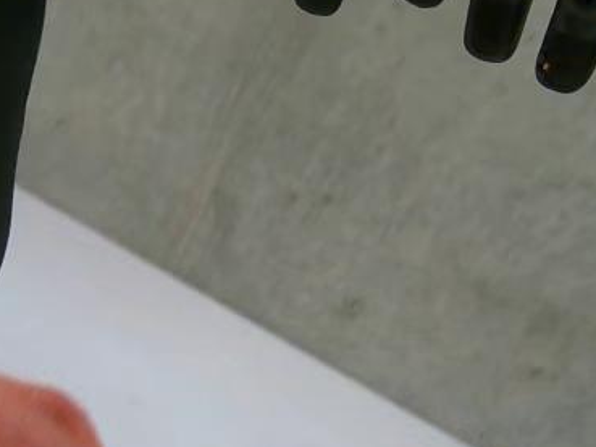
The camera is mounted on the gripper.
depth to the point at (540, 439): 66.1 centimeters
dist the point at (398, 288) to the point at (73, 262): 34.8 centimeters
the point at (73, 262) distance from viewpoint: 67.5 centimeters
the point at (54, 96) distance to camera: 78.4 centimeters
